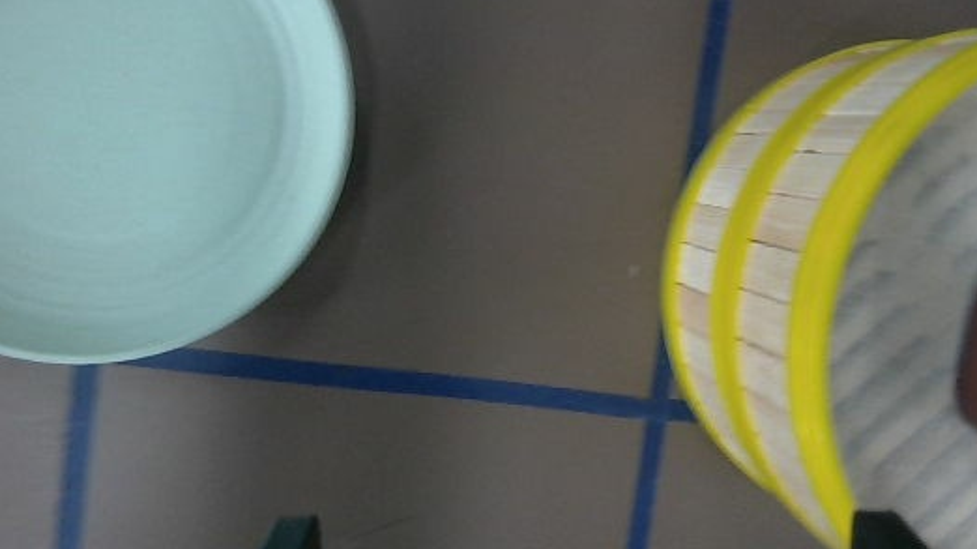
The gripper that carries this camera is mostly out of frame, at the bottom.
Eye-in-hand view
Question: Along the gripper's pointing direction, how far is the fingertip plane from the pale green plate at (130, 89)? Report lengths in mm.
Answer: About 193 mm.

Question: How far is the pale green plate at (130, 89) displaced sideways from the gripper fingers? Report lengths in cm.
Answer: 16.4 cm left.

